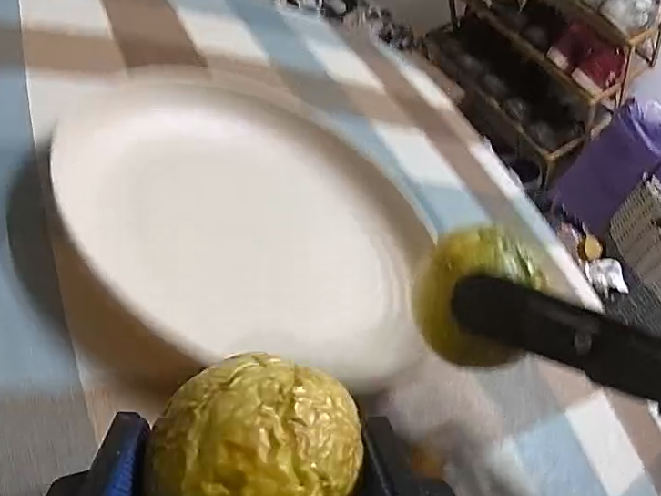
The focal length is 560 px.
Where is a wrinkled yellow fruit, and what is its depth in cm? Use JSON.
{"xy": [253, 461], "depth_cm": 9.6}
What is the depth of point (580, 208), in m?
1.308
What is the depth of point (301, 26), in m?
0.505
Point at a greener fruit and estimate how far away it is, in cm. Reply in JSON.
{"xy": [481, 248], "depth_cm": 17.0}
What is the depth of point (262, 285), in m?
0.242
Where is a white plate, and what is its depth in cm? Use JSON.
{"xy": [228, 219], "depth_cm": 25.9}
